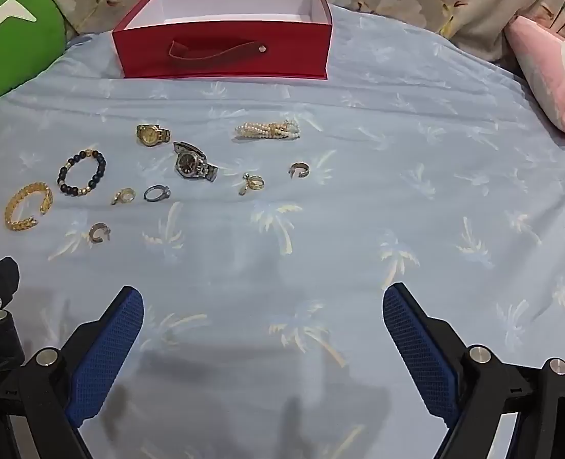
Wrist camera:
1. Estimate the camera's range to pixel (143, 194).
26.7 centimeters
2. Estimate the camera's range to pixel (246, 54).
39.6 centimeters
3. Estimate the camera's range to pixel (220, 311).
20.5 centimeters
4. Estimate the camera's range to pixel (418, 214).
27.3 centimeters
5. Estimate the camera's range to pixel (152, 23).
48.4 centimeters
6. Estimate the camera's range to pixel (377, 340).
19.8 centimeters
